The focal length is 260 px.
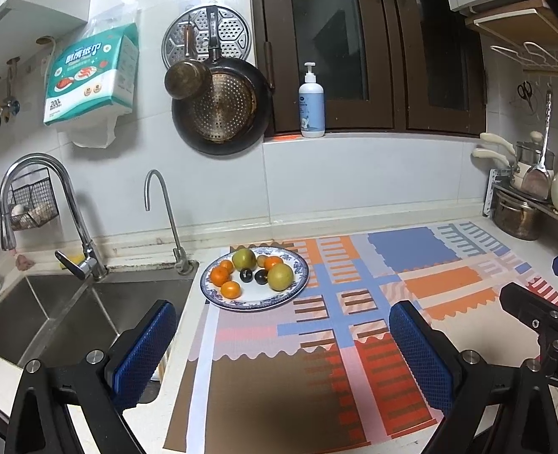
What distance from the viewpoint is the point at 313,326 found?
1.267ft

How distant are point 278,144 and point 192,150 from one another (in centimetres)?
20.5

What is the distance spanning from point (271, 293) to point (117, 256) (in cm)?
49.1

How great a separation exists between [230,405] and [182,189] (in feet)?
1.64

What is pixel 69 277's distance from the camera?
0.58 meters

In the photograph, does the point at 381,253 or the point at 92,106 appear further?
the point at 381,253

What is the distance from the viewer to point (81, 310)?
1.509ft

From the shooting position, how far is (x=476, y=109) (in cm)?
61.2

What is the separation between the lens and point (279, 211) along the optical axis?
65.2 cm

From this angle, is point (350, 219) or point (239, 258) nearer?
point (239, 258)

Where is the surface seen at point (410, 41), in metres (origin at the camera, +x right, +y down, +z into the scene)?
(0.373, -0.530, 0.527)

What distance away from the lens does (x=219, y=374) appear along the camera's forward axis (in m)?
0.31

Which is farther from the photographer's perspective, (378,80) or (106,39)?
(378,80)

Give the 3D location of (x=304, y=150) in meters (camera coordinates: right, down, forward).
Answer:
(0.059, -0.180, 0.591)

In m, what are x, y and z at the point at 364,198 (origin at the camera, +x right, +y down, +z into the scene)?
(0.223, -0.075, 0.651)

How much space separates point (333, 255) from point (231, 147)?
13.10 inches

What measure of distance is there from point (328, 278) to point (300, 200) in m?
0.23

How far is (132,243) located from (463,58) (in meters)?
1.17

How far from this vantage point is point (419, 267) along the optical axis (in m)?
0.49

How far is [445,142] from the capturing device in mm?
594

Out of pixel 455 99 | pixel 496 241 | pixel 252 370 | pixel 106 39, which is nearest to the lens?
pixel 252 370

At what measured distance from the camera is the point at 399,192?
65.1 centimetres

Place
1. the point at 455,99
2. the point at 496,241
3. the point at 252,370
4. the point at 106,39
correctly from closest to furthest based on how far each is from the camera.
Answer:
the point at 252,370 < the point at 106,39 < the point at 496,241 < the point at 455,99
